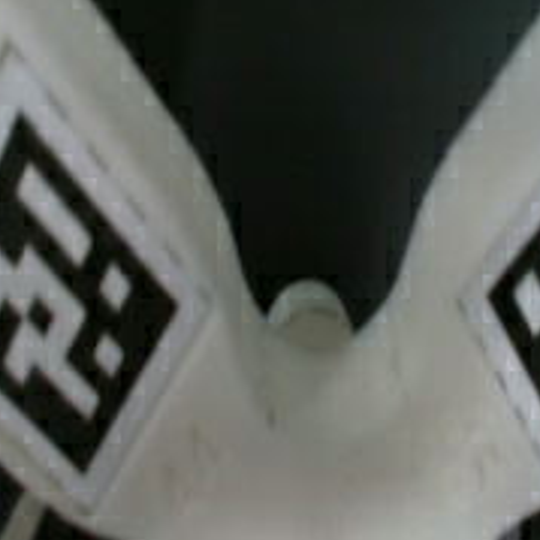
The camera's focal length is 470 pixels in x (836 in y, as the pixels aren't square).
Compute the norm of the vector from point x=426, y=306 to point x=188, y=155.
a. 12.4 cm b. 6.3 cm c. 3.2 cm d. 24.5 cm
c.

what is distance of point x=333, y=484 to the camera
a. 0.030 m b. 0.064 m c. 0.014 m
b.

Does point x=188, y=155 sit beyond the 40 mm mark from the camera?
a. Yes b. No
a.

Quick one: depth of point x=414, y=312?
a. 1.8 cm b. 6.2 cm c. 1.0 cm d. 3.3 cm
b.

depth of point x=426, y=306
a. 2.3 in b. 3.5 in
a.

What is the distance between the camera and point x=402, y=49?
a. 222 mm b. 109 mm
b.

